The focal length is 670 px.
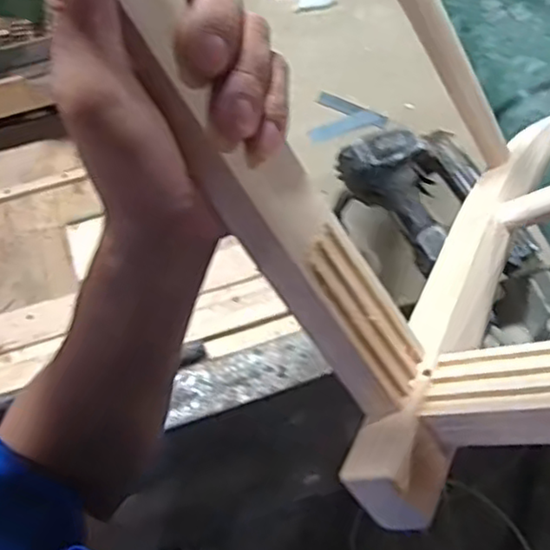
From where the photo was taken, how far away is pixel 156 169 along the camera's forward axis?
0.865ft

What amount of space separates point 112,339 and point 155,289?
0.040 metres

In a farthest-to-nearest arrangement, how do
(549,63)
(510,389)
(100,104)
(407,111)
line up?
(549,63) > (407,111) > (510,389) > (100,104)

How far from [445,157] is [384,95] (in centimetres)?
14.2

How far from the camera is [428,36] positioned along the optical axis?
0.465 meters

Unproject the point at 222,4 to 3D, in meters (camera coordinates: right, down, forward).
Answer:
(-0.022, -0.112, 0.272)

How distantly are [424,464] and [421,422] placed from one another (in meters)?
0.020

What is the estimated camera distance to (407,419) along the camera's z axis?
1.081ft

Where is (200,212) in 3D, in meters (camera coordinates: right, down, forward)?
(-0.033, -0.028, 0.294)

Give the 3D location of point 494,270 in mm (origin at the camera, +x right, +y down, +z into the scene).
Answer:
(138, -3, 418)

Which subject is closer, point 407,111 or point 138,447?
point 138,447

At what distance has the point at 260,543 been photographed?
140.6cm

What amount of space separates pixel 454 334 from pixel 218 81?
19.2 centimetres

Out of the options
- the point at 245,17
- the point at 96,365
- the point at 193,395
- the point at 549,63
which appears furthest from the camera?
the point at 549,63

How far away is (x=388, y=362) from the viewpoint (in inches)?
13.28

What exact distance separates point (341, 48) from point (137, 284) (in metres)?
0.804

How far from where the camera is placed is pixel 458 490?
1.513 meters

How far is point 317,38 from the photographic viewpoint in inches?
40.25

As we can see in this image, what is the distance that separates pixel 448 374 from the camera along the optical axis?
34.4 centimetres

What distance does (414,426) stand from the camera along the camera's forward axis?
0.327 meters

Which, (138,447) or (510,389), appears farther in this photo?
(138,447)

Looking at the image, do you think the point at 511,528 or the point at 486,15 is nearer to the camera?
the point at 486,15

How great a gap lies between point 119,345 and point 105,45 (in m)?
0.154
